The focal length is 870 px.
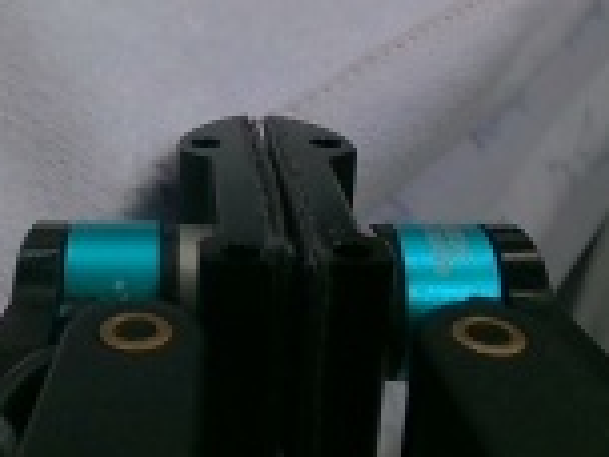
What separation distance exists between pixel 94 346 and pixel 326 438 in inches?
1.02

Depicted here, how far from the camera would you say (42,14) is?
0.159 meters

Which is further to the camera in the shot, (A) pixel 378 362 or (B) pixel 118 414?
(A) pixel 378 362

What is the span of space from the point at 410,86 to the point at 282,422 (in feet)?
0.359

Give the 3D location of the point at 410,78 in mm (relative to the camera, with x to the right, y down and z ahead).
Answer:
(21, -31, 183)

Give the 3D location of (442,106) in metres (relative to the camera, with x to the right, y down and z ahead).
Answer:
(0.028, -0.026, 0.186)

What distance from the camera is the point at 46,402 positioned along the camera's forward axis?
6.1cm

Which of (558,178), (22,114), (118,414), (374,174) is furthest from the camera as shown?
(558,178)

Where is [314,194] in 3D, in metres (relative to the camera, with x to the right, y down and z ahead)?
(0.001, -0.004, 0.091)

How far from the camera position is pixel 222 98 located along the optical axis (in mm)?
167

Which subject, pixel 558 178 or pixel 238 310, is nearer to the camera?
pixel 238 310

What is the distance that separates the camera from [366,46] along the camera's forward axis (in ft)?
0.616

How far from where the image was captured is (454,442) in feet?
0.226

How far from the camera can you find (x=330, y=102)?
6.78 inches

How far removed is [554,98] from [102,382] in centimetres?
17.4

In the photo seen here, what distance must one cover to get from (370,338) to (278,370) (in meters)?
0.010

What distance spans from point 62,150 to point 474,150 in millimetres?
93

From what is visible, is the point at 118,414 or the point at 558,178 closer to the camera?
the point at 118,414

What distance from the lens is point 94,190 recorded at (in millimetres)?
136

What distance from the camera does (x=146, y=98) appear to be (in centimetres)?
15.9

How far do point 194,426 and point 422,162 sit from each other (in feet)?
0.413

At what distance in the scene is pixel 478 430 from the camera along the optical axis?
6.5 centimetres

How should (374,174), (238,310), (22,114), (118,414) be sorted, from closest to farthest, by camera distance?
1. (118,414)
2. (238,310)
3. (22,114)
4. (374,174)
